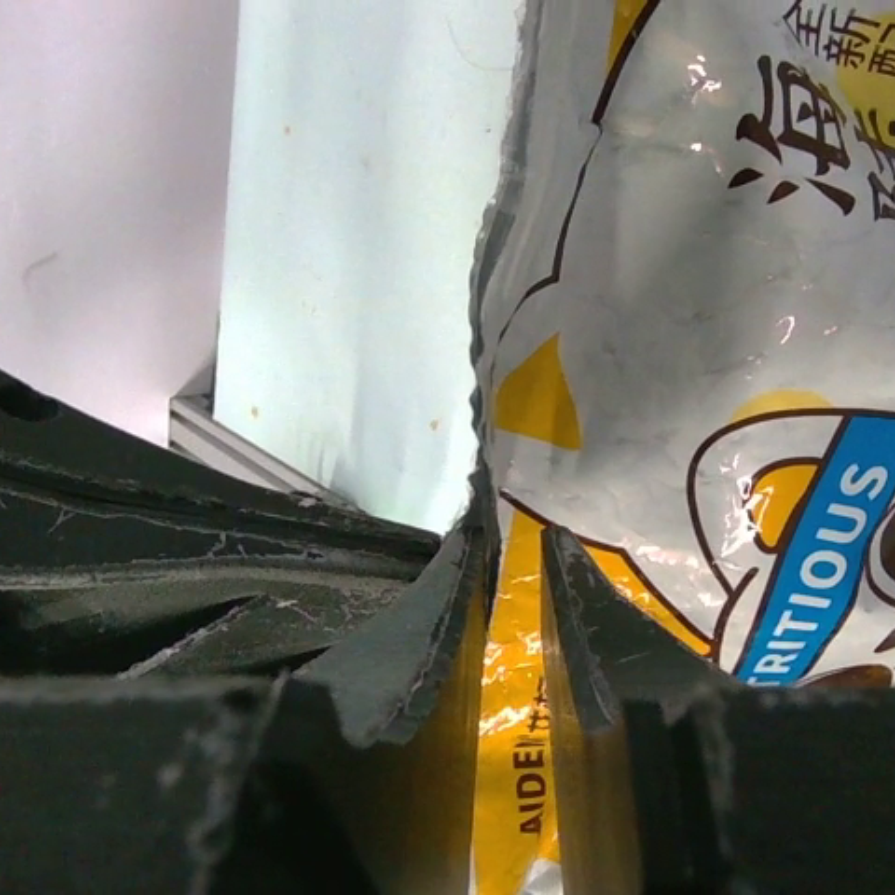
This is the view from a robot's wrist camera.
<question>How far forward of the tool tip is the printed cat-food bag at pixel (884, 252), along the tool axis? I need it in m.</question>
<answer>0.036</answer>
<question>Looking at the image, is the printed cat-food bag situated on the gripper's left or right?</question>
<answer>right</answer>
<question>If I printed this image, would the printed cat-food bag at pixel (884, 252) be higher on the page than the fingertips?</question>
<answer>yes</answer>
